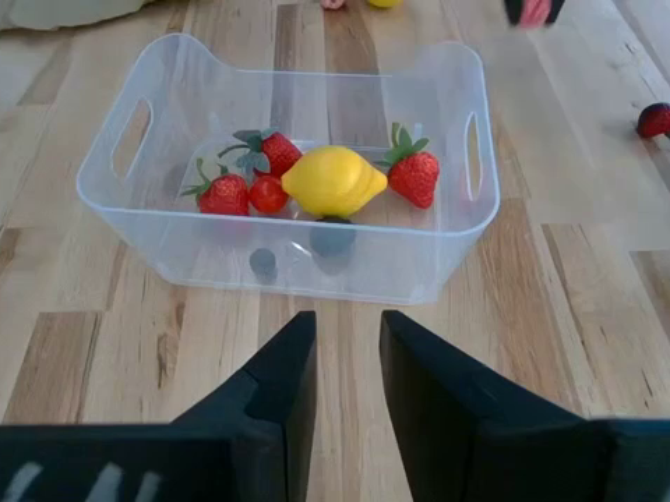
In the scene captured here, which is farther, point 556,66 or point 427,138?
point 556,66

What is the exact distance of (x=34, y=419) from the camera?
0.23m

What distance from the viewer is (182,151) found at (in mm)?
323

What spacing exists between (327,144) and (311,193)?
78mm

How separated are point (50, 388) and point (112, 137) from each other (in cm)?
13.8

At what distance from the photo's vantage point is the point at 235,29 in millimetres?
413

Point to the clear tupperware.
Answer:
(296, 168)

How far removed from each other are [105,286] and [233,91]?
180 millimetres

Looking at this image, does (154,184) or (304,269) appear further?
(154,184)

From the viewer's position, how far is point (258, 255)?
0.755ft

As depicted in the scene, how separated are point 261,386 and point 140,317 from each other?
8.51 inches

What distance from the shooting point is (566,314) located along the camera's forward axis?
0.26m

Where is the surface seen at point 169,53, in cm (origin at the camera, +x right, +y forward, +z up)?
(-10.7, 28.7, 12.7)

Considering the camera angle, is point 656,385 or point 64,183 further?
point 64,183

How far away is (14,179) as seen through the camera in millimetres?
314

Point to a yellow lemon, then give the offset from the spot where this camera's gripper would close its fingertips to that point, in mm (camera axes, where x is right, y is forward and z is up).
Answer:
(334, 179), offset (-6, 158, 61)

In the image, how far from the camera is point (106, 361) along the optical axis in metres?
0.24

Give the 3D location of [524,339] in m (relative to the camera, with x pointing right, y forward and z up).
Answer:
(0.103, 0.255, -0.049)

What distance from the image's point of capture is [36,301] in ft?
0.86
